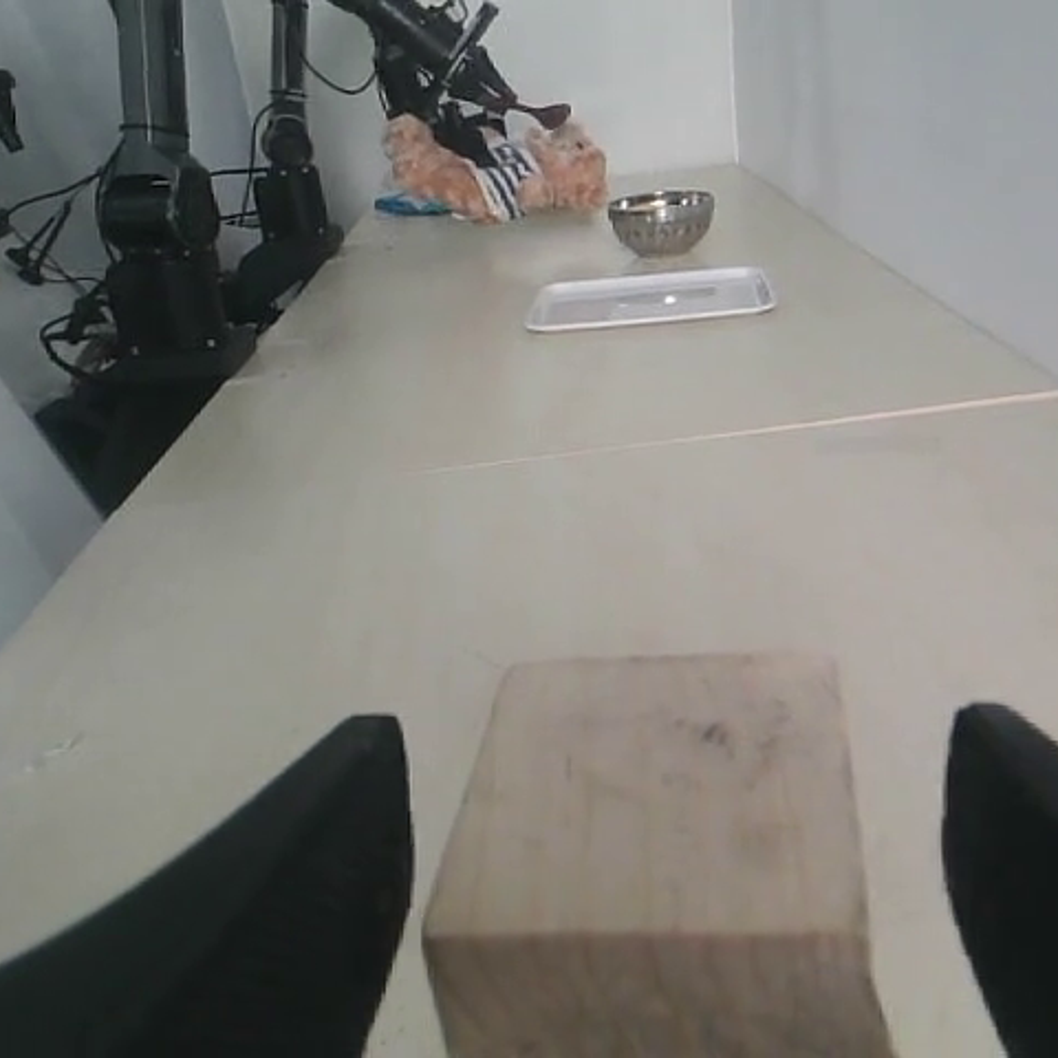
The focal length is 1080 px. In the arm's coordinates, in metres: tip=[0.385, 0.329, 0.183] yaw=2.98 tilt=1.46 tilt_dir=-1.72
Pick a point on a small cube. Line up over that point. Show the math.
Small cube: pixel (657, 818)
Spot straight below the gripper: (678, 791)
Error right in the picture ≈ -0.002 m
Error up in the picture ≈ -0.004 m
Picture right, in the arm's axes = (cos(yaw), sin(yaw)) = (cos(2.98), sin(2.98)) = (-0.987, 0.161)
Picture up, in the arm's axes = (-sin(yaw), cos(yaw)) = (-0.161, -0.987)
Move = error right · picture right + error up · picture up = -0.002 · (-0.987, 0.161) + (-0.004) · (-0.161, -0.987) = (0.003, 0.004) m
Target = tip + move = (0.385, 0.329) + (0.003, 0.004) = (0.388, 0.333) m
Distance to move = √(0.003² + 0.004²) = 0.005 m
Lined up before moving (within 0.02 m)? 0.005 < 0.02, so yes
